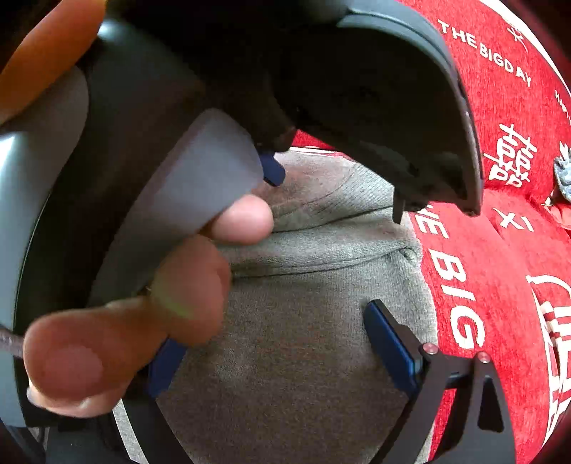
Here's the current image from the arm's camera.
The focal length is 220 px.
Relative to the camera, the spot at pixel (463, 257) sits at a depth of 14.6 cm.
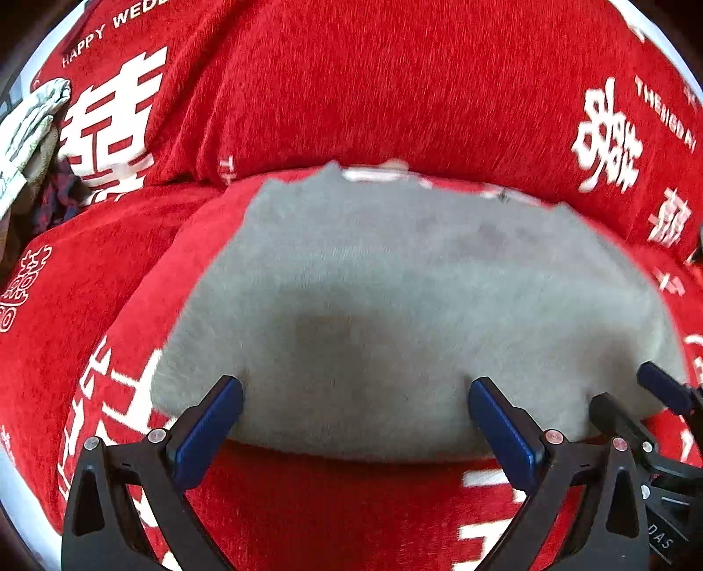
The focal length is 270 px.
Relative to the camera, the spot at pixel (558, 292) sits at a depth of 14.4 cm.
